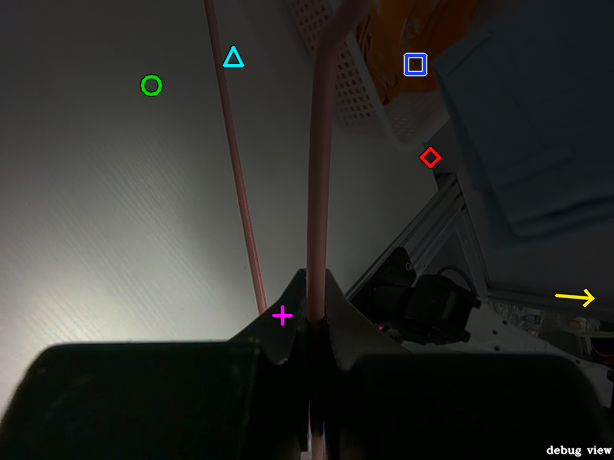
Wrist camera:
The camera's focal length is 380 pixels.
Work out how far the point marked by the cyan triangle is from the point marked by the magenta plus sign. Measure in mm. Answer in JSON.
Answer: {"estimate_mm": 393}
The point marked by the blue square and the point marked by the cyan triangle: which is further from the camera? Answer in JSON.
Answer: {"estimate": "point marked by the blue square"}
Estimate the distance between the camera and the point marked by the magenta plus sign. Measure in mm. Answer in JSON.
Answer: {"estimate_mm": 97}
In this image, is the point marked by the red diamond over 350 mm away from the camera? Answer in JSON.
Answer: {"estimate": true}
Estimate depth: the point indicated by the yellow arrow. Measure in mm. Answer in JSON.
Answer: {"estimate_mm": 698}
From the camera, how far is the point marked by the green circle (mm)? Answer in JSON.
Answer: {"estimate_mm": 361}
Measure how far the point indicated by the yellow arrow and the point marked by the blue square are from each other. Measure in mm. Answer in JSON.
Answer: {"estimate_mm": 549}
